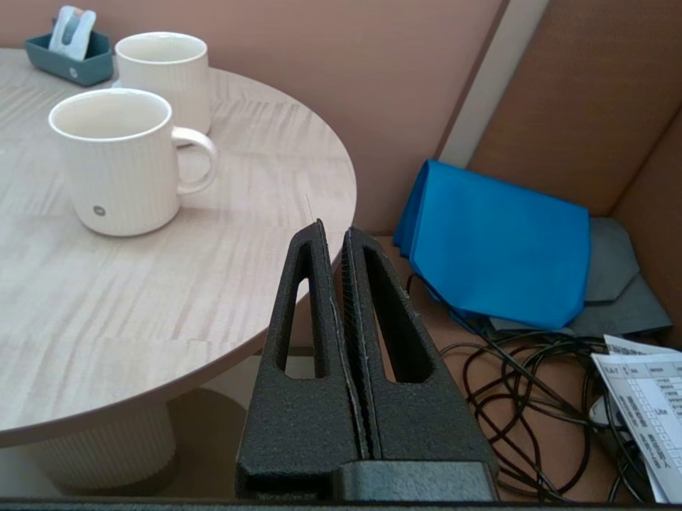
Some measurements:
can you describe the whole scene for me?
two white ribbed mugs and a small blue-green tray sit on a round table with a pale wood top. to the right, a bright blue folded item, a grey item, tangled black cables and printed papers lie on a brownish seat in the corner. the black jaws of a gripper reach in from the bottom.

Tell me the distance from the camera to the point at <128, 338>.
304 millimetres

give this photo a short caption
gripper beside a table with white mugs

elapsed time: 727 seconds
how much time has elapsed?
727 seconds have elapsed.

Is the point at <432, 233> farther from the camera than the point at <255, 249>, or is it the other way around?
the point at <432, 233>

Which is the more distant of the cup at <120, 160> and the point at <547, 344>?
the point at <547, 344>

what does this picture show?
a black gripper is pointed toward a round, light wood table with white mugs on it, next to a seat holding a blue folded item, black cables and some papers.

